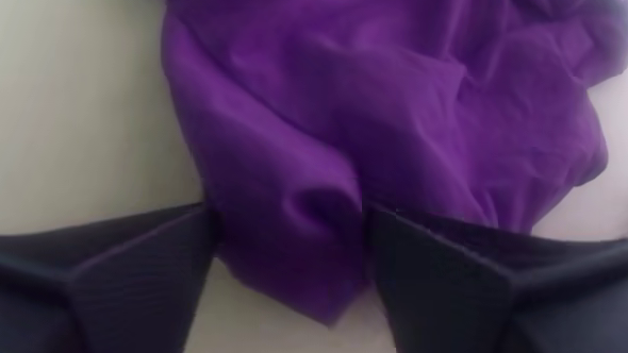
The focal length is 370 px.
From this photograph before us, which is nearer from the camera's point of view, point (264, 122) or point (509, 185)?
point (264, 122)

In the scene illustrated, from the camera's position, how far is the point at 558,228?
18.9 cm

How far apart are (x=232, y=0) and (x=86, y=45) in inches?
2.89

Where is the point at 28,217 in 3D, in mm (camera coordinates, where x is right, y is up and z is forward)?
(-123, -24, 124)

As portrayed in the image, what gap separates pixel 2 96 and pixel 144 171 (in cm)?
8.2

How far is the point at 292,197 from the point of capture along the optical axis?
10.8cm

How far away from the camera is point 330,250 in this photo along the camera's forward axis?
4.58 inches

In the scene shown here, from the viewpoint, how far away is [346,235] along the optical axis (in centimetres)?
11.6

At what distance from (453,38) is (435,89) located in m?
0.028

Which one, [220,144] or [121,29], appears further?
[121,29]

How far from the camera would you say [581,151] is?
0.444ft

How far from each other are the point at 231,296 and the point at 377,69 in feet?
0.346

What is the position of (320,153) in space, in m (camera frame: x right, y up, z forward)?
(0.002, 0.007, 0.116)

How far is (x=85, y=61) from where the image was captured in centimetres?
13.0

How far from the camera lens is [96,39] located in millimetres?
131

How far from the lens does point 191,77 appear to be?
0.113 metres

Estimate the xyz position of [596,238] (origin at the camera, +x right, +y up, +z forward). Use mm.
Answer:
(200, -54, 201)

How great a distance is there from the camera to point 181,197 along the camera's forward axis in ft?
0.462

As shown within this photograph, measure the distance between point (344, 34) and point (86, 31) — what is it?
11.3 cm

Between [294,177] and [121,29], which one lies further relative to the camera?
[121,29]

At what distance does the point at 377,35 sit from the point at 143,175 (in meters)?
0.106
